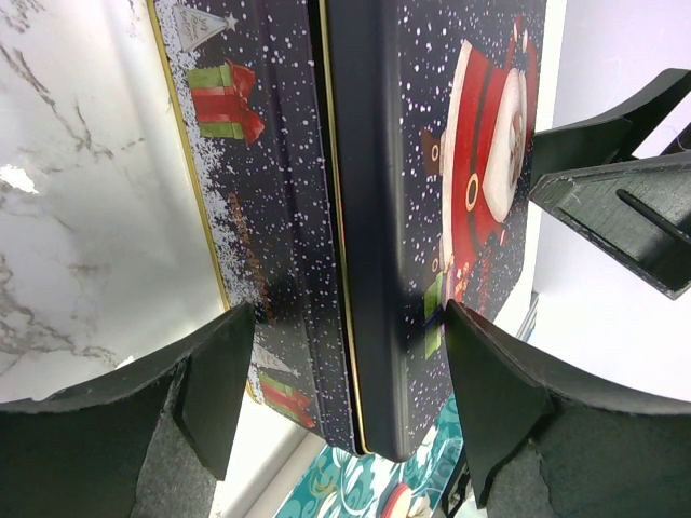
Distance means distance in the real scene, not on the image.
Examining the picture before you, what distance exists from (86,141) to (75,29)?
0.087 ft

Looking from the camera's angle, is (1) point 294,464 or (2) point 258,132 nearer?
(2) point 258,132

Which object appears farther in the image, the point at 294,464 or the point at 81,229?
the point at 294,464

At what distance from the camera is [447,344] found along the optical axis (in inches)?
5.73

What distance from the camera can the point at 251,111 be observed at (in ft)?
0.36

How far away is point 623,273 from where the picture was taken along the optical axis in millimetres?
655

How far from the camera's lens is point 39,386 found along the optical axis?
0.11 metres

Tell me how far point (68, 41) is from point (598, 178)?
0.19 metres

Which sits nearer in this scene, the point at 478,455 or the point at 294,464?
the point at 478,455

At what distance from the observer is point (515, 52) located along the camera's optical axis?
168 millimetres

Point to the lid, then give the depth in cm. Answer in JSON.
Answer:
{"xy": [454, 162], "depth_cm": 13.1}

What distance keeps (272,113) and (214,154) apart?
0.093 ft

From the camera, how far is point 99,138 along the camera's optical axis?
0.367 ft

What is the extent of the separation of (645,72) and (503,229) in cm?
47.2

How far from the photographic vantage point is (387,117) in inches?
3.75

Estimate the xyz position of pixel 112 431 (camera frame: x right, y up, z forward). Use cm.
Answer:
(-3.5, -2.5, 6.2)

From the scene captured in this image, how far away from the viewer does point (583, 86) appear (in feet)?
1.81

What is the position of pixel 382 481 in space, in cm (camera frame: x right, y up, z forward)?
(2.4, -16.9, 32.1)
